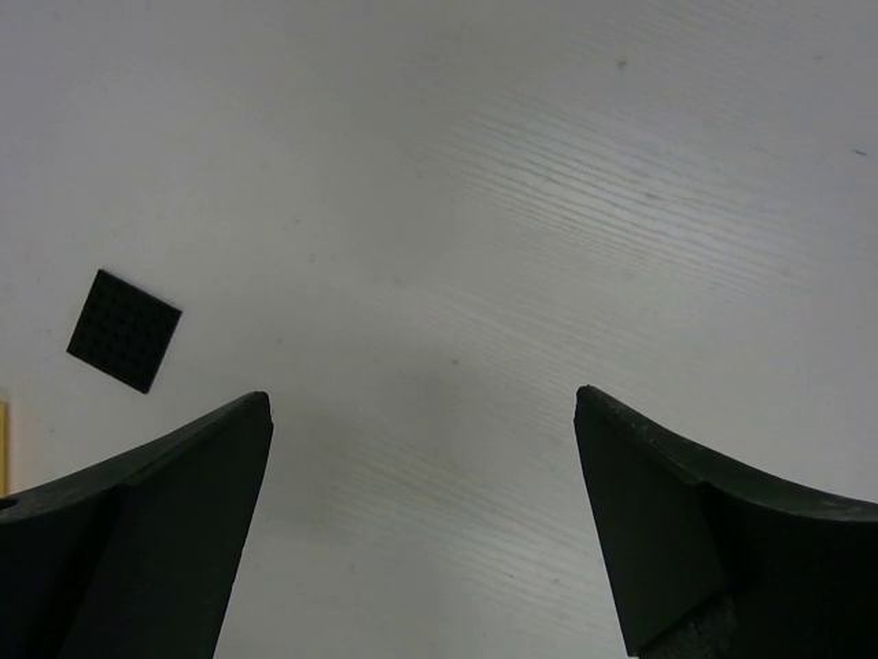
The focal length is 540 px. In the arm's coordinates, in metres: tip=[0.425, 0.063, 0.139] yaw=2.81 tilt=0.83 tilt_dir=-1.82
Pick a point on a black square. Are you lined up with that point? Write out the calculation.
Black square: pixel (124, 332)
Going straight down, the gripper lands at: (451, 362)
Error right in the image ≈ -0.167 m
Error up in the image ≈ 0.015 m
Image right, in the arm's axes = (cos(yaw), sin(yaw)) = (cos(2.81), sin(2.81)) = (-0.946, 0.326)
Image up, in the arm's axes = (-sin(yaw), cos(yaw)) = (-0.326, -0.946)
Move = error right · image right + error up · image up = -0.167 · (-0.946, 0.326) + 0.015 · (-0.326, -0.946) = (0.153, -0.069) m
Target = tip + move = (0.425, 0.063) + (0.153, -0.069) = (0.578, -0.006) m
Distance to move = √(0.153² + (-0.069)²) = 0.168 m
Lined up (within 0.02 m)? 0.168 ≥ 0.02, so no
